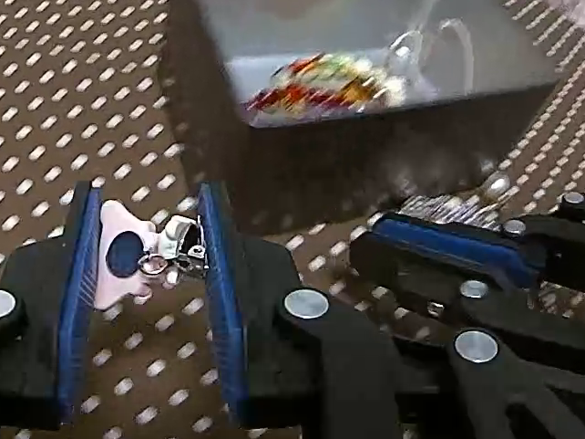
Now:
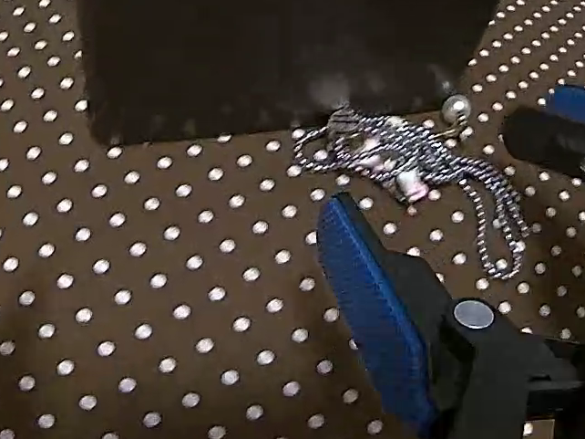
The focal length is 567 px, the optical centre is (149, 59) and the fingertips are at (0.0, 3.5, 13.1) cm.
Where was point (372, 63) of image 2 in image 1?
[434, 154]
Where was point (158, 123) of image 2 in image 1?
[260, 219]
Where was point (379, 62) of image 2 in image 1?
[439, 153]
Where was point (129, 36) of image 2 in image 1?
[266, 158]
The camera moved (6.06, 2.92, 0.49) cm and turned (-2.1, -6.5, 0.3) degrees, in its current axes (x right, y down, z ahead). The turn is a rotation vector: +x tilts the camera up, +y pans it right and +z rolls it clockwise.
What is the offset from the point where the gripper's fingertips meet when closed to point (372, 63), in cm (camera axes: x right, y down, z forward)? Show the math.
Same point in image 1: (434, 154)
Lens distortion: too large to triangulate
Depth by eye ≈ 17.5 cm
Right of the camera ≈ 7.3 cm
Down from the camera ≈ 0.1 cm
From the fingertips = (right, down, depth) - fingertips = (7.3, 0.1, 17.5) - (0.0, 3.5, 13.1) = (7.3, -3.4, 4.4) cm
Would the fingertips close on that exact spot? no
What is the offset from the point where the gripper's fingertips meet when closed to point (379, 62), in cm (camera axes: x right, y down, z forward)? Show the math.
Same point in image 1: (439, 153)
Lens distortion: too large to triangulate
Depth by eye ≈ 17.6 cm
Right of the camera ≈ 7.6 cm
Down from the camera ≈ 0.1 cm
From the fingertips = (right, down, depth) - fingertips = (7.6, 0.1, 17.6) - (0.0, 3.5, 13.1) = (7.6, -3.4, 4.5) cm
Would the fingertips close on that exact spot? no
